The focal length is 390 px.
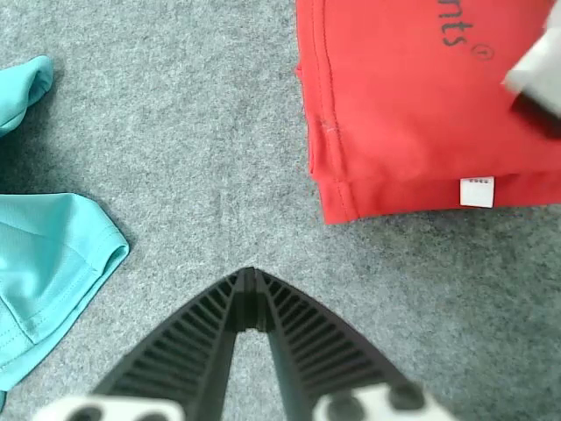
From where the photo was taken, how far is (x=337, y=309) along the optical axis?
8.81 inches

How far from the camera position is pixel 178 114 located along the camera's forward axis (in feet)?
0.883

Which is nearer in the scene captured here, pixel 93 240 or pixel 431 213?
pixel 431 213

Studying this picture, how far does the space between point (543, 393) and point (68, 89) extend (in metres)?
0.353

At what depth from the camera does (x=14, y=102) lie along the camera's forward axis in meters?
0.271

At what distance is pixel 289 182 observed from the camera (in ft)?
0.796

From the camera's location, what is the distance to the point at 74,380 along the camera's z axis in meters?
0.252

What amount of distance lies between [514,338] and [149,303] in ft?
0.678

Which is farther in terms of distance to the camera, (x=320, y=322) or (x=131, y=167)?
(x=131, y=167)

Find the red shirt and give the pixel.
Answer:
(412,105)

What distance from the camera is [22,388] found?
0.260 metres

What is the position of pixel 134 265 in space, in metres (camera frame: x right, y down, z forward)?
(-0.094, 0.035, 0.257)

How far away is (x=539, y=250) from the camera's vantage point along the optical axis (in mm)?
205

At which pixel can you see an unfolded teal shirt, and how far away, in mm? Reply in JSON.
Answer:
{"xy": [44, 263], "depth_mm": 258}

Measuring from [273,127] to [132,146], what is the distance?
0.100 meters

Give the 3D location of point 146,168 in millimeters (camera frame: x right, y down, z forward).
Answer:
(-89, -29, 268)

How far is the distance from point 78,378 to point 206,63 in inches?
8.73

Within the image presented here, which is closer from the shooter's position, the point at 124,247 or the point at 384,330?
the point at 384,330

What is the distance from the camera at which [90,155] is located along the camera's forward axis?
11.02 inches
